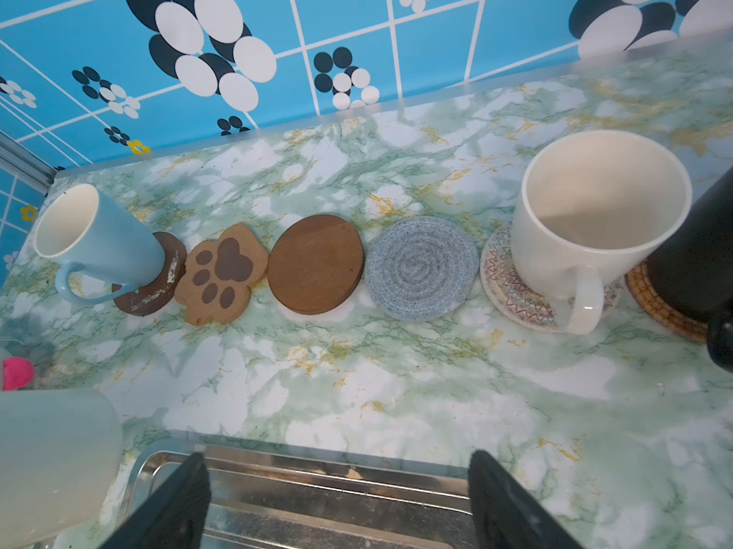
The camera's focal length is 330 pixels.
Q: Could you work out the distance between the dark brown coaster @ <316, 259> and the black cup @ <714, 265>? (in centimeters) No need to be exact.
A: Approximately 30 centimeters.
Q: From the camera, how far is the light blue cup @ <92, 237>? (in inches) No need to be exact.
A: Approximately 13 inches.
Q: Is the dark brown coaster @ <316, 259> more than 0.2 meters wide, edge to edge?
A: No.
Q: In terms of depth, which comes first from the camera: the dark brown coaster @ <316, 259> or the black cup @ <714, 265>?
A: The black cup.
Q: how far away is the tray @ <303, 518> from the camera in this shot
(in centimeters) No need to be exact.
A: Approximately 27 centimeters.
